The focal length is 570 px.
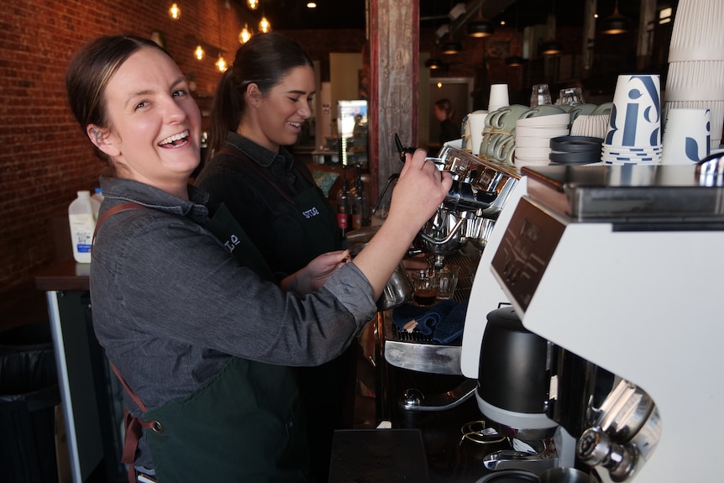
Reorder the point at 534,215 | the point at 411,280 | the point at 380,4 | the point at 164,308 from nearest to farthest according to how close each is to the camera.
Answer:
1. the point at 534,215
2. the point at 164,308
3. the point at 411,280
4. the point at 380,4

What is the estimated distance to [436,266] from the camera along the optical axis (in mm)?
1618

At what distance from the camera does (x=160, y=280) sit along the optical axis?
2.80 feet

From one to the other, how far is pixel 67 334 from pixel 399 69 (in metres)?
1.74

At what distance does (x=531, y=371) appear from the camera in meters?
0.81

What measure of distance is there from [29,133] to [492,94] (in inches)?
165

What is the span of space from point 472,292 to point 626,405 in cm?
36

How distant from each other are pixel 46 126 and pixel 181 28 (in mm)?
3862

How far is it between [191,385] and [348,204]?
2.17m

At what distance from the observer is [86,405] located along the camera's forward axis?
7.13 feet

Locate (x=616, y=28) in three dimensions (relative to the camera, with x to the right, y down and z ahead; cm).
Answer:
(328, -274, 727)

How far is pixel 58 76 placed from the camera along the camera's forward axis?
5.07m

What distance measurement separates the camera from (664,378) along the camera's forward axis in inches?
22.6

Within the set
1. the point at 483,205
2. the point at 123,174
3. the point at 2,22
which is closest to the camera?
the point at 123,174

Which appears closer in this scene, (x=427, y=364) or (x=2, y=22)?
(x=427, y=364)

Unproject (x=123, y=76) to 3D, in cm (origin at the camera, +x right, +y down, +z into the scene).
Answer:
(-41, -28, 97)

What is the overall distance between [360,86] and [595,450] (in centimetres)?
837

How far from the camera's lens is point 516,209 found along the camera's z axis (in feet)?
2.38

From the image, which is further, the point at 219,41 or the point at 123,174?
the point at 219,41

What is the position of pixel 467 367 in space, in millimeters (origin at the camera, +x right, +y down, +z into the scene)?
(191, 228, 1023)

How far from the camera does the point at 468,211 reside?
51.2 inches

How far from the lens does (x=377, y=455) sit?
2.82 feet

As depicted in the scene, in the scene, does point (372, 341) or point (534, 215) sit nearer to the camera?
point (534, 215)
